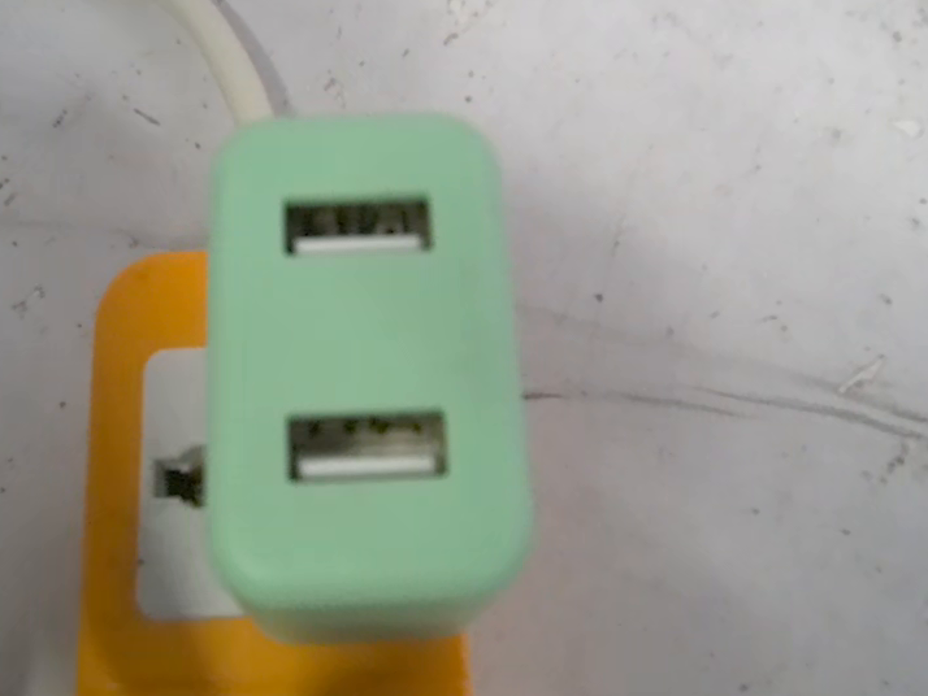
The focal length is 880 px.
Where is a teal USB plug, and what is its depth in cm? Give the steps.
Pixel: (364, 388)
Edges: (207, 385), (518, 372)
Size in pixels = sqrt((518 - 207)^2 + (385 - 372)^2) = 311 px
Physical size ≈ 2.5 cm
Depth = focal length * physical size / size in pixels = 880 * 2.5 / 311 = 7.1 cm
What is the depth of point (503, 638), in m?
0.138
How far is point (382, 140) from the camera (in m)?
0.077
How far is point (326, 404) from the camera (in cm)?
6.9
